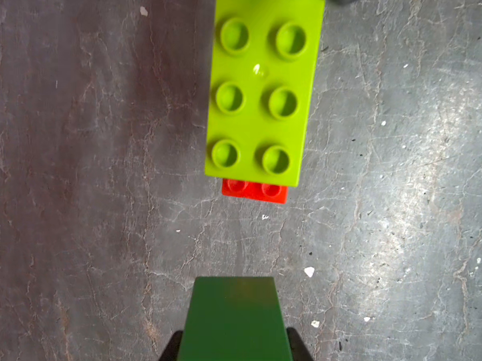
Prompt: How much lateral travel brings the tool tip in line with the lime brick located at 270,11? Give it in cm. Format: JSON Use signs: + is left.
Response: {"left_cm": -1.0}

Prompt: If the gripper moves 5 centimetres in the direction it points, is it still short of the lime brick located at 270,11, or not? Format: JSON
Response: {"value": false}

Prompt: vertical distance from gripper axis to the lime brick located at 270,11 (gripper frame)? Give it in cm. Format: JSON Use signs: + is up.
Response: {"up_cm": 9.6}

